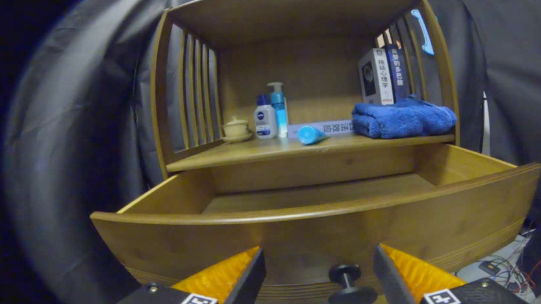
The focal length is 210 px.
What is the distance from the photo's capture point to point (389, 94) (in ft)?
1.449

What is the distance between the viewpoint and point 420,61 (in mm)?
342

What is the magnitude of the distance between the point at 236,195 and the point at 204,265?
0.321m

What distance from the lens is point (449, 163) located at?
0.273 m

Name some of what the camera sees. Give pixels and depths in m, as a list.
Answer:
- blue pump bottle (278,107): 0.576 m
- folded blue towel (405,119): 0.277 m
- small cream lidded cup (236,128): 0.573 m
- countertop (264,152): 0.320 m
- light blue tube (312,135): 0.324 m

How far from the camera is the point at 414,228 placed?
0.119 meters

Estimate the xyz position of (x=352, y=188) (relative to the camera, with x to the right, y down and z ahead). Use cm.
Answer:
(16.3, 8.3, 39.8)

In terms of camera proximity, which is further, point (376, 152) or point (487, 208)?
point (376, 152)

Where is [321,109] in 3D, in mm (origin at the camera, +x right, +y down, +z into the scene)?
(152, -152, 631)

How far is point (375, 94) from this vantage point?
0.483 m

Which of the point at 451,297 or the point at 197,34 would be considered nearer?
the point at 451,297

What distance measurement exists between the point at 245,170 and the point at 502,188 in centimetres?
45.0

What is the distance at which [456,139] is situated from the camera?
0.860 feet

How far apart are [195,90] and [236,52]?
0.236 m

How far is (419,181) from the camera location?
1.196 ft

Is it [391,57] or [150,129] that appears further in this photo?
[150,129]

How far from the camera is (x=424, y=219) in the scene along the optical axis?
4.62 inches

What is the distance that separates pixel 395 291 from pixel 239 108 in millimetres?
657
